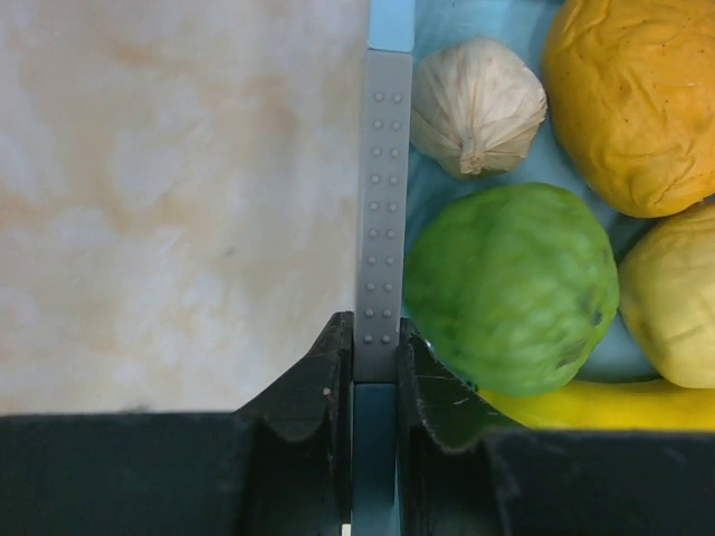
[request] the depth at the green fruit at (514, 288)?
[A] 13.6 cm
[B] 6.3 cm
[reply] A
